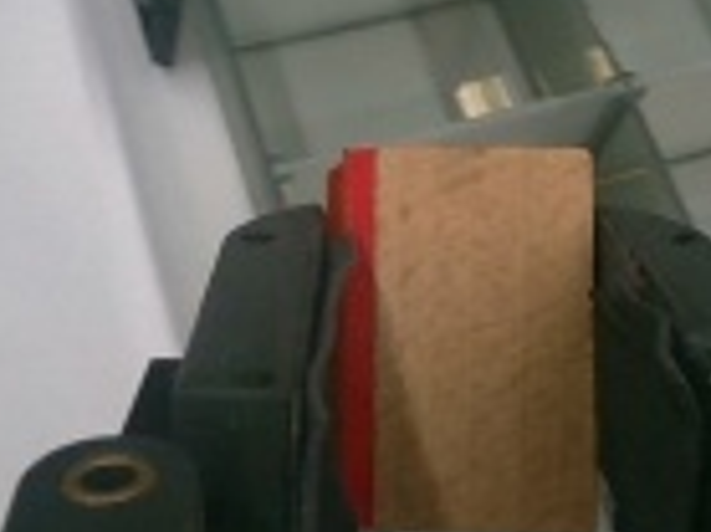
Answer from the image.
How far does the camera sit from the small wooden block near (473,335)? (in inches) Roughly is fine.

3 inches

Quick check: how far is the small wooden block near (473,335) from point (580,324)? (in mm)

8 millimetres

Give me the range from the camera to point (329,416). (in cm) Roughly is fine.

8 centimetres

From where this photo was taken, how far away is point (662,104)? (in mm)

199 millimetres

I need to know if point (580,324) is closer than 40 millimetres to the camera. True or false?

false

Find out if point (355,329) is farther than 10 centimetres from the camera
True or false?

false

